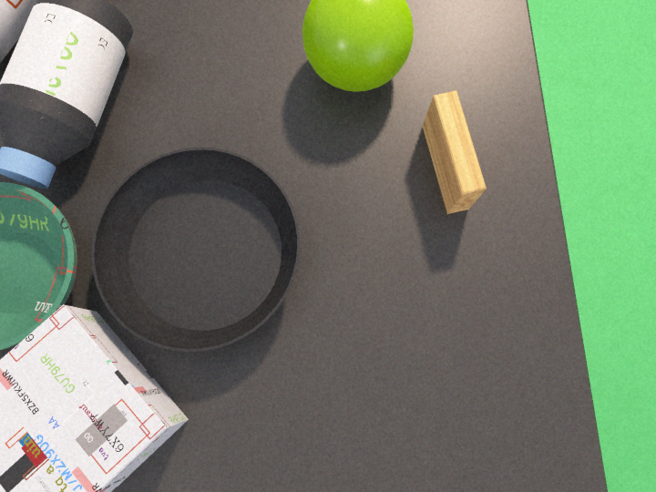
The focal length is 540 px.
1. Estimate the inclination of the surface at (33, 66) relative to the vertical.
about 88 degrees
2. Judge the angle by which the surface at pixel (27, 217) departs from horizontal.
about 43 degrees
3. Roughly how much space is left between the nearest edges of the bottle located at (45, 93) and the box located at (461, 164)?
about 7.6 inches
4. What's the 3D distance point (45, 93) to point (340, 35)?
about 6.6 inches
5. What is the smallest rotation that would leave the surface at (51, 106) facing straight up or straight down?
about 36 degrees
